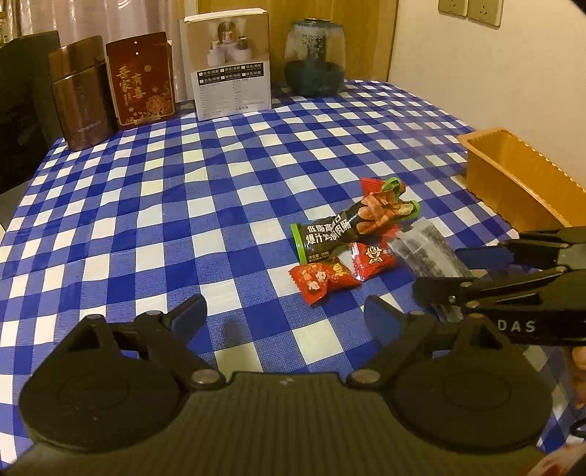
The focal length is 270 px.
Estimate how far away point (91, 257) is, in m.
0.211
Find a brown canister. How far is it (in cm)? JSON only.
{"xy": [78, 66], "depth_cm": 28.4}
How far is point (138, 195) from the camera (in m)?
0.278
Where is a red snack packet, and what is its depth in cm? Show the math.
Pixel: (314, 280)
Edges: (298, 287), (345, 267)
Size in the image = √((345 − 298)² + (287 − 267)²) = 51 px
Actual size ≈ 3.9 cm
Depth = focal length × actual size ÷ size in the image = 270 × 3.9 ÷ 51 = 20.6 cm
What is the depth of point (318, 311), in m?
0.190
